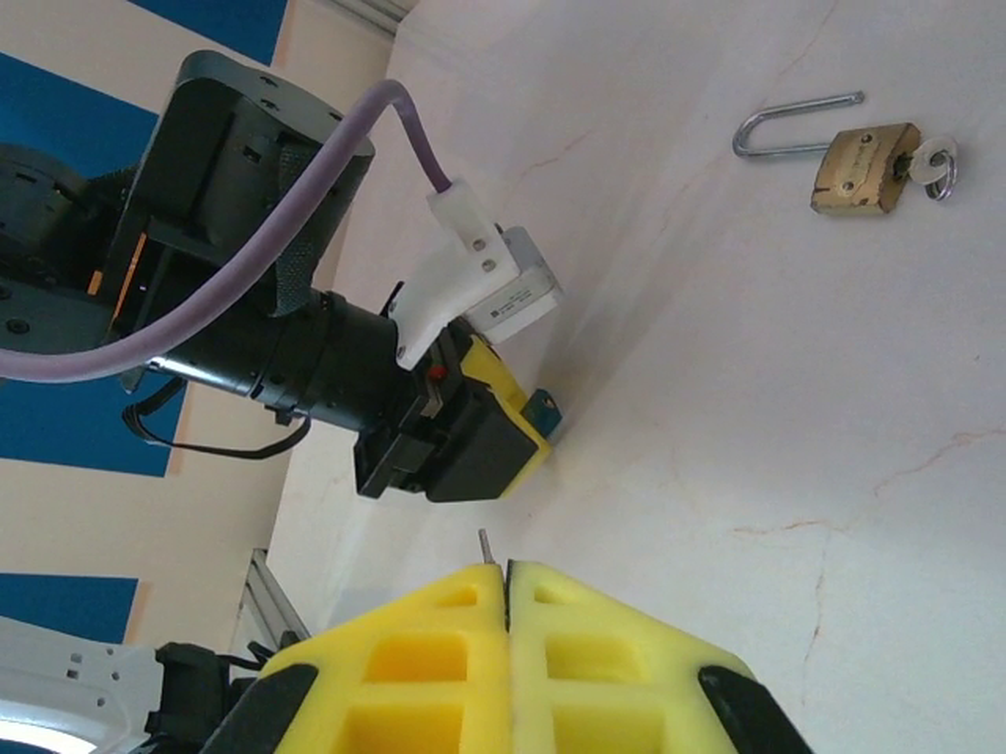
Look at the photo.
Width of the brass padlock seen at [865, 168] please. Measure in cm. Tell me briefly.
About 2.8 centimetres across.
